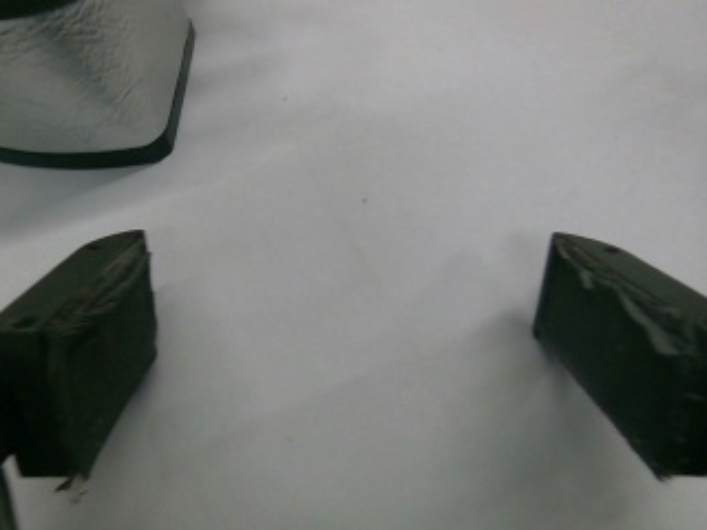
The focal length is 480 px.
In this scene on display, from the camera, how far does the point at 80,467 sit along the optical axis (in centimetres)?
6.4

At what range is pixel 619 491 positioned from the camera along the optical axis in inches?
3.69

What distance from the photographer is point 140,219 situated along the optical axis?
0.364 ft

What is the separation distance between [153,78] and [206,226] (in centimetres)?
3.7

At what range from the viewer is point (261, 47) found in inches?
5.51

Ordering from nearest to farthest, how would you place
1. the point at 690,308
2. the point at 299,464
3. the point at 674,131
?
the point at 690,308 → the point at 299,464 → the point at 674,131

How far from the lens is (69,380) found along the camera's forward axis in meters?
0.061

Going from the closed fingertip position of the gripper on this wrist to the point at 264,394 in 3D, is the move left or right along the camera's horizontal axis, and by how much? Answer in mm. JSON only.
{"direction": "left", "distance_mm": 19}

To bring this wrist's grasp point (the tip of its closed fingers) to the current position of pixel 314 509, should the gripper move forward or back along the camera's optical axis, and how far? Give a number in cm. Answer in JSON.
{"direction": "back", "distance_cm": 2.7}

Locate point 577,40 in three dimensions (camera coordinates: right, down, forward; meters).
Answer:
(0.068, -0.068, 0.151)

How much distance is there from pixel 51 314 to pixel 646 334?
81 mm

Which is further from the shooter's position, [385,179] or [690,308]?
[385,179]

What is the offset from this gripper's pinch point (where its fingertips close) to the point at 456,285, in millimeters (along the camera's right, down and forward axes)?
(22, -3, -4)

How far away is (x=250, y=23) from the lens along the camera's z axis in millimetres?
144

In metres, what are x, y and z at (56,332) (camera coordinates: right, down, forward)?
(-0.039, 0.009, 0.059)

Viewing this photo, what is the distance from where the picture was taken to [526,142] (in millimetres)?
131

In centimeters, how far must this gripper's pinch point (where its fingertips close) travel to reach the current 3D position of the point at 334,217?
2.0

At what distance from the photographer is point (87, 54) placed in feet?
0.301

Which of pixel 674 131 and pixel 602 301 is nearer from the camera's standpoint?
pixel 602 301

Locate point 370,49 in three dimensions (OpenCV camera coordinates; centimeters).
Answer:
(0.5, -6.4, 14.2)

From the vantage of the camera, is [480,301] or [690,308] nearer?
[690,308]

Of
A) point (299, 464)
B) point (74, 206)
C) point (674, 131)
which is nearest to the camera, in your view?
point (299, 464)

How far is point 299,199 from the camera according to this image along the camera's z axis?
0.383 feet

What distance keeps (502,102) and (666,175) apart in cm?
4.6

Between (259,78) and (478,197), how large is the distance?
2.72 inches

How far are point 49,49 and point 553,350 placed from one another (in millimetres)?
114

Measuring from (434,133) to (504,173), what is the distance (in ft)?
0.069
